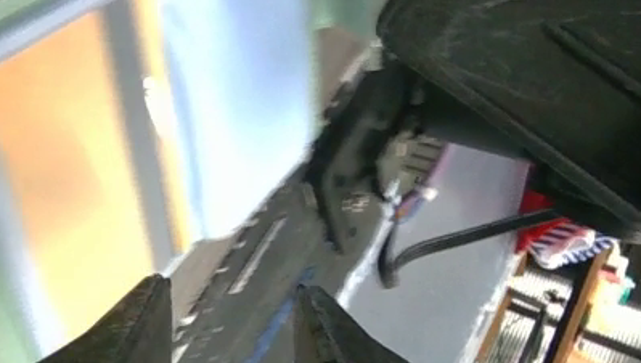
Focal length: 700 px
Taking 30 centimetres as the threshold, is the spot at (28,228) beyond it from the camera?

no

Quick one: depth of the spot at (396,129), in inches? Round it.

around 13 inches

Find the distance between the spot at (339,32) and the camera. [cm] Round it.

around 28 centimetres

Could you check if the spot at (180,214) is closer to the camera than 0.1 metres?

no

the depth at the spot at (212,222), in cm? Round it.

around 23 centimetres

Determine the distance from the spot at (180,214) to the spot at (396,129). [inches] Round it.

around 6 inches

